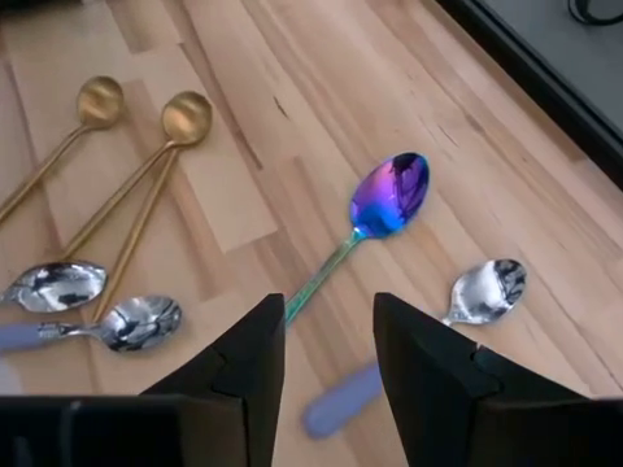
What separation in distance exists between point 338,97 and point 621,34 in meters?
2.16

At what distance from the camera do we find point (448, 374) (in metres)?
0.07

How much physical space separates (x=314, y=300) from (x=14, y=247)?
7.73 inches

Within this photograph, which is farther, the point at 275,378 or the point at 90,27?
the point at 90,27

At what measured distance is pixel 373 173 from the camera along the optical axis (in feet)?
0.96

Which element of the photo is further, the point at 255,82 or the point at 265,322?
the point at 255,82

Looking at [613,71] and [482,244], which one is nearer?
[482,244]

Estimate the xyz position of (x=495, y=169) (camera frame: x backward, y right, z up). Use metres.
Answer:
(-0.330, 0.141, 0.050)

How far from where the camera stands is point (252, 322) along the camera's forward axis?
84 millimetres

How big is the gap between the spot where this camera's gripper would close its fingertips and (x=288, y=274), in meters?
0.16

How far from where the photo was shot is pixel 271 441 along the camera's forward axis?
0.280 ft

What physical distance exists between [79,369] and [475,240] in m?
0.26

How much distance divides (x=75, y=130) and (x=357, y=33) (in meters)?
0.26

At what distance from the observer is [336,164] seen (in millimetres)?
318

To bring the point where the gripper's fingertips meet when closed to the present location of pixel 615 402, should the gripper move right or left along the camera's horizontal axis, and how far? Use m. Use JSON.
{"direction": "right", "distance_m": 0.022}

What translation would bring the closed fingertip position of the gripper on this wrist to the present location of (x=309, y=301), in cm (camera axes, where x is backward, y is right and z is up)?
(-15.6, -0.8, -2.4)

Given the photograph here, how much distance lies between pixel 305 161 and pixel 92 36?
22.5 centimetres

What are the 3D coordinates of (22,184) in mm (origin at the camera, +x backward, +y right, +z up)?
(-282, -200, 34)

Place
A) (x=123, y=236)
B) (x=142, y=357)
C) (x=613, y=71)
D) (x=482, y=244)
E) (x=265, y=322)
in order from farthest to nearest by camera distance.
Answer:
(x=613, y=71) > (x=482, y=244) > (x=123, y=236) > (x=142, y=357) > (x=265, y=322)

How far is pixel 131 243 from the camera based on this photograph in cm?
27.0

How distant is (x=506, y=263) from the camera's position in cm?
26.9

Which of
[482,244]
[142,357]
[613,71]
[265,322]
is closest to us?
[265,322]

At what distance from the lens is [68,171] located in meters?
0.29

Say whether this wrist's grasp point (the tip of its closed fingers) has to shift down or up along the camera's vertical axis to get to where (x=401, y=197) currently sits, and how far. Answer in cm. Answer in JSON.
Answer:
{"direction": "up", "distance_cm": 4.3}

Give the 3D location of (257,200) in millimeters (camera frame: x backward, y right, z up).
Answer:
(-297, -38, 23)

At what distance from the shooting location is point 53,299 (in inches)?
9.60

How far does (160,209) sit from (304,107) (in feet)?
0.47
